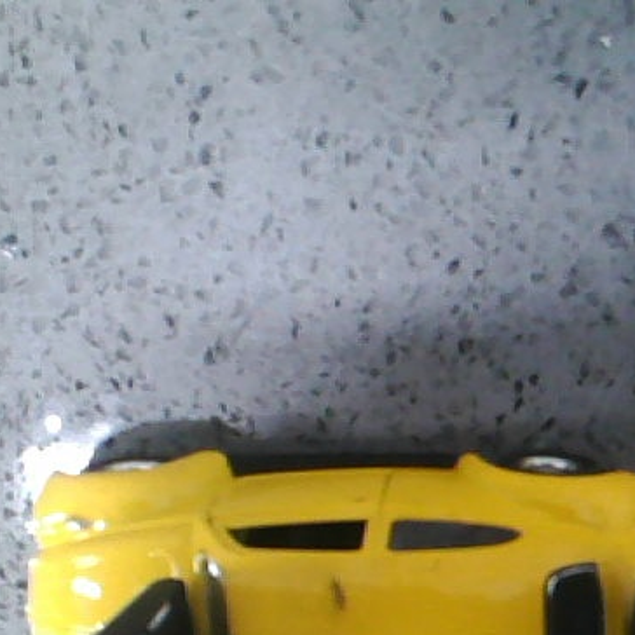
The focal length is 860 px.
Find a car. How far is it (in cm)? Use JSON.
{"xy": [414, 618], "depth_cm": 11.0}
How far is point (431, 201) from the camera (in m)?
0.143
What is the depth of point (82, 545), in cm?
12.3
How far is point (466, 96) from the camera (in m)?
0.140
